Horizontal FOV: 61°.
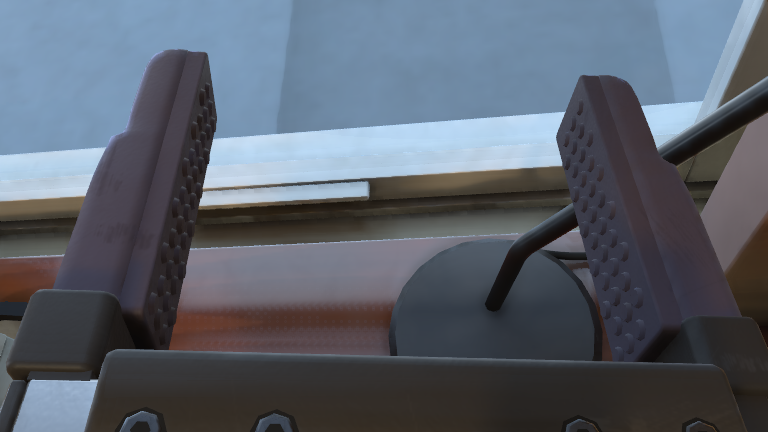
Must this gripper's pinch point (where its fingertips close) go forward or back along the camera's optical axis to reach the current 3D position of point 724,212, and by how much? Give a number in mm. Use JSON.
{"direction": "forward", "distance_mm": 245}

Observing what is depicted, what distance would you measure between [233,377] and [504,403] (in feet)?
0.09

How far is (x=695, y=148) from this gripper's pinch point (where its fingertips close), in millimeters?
199

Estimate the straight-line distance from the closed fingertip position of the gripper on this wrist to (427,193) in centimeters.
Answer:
53.6

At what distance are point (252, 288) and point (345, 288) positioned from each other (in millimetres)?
79

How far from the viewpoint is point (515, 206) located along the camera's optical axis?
2.171 feet

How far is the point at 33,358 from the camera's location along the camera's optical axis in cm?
7.6

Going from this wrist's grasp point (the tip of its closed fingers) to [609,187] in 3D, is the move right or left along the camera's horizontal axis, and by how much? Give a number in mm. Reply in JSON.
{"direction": "right", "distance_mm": 36}

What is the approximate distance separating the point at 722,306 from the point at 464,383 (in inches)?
1.76

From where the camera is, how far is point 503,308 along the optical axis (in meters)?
0.47

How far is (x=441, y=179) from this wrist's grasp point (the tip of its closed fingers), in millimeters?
512

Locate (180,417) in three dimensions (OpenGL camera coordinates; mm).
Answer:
(-20, -20, -65)

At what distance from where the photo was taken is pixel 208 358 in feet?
0.23

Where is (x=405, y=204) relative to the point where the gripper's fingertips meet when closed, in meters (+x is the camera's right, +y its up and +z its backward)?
(0.020, -0.012, -0.545)

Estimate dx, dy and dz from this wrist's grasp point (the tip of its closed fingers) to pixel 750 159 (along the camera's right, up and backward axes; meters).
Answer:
(0.183, 0.005, -0.203)

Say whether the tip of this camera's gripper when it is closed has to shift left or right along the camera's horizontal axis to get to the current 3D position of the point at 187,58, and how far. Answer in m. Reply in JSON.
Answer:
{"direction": "left", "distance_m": 0.037}

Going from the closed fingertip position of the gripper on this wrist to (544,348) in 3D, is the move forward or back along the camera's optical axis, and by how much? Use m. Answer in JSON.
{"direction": "forward", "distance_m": 0.320}

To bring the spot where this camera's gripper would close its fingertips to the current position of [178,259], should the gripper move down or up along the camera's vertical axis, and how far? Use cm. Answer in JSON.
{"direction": "down", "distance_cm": 3.0}

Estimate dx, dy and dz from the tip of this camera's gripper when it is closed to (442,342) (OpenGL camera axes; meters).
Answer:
(0.039, -0.113, -0.335)

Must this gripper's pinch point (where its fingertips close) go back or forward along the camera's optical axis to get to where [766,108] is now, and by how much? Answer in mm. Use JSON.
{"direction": "forward", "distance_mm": 124}
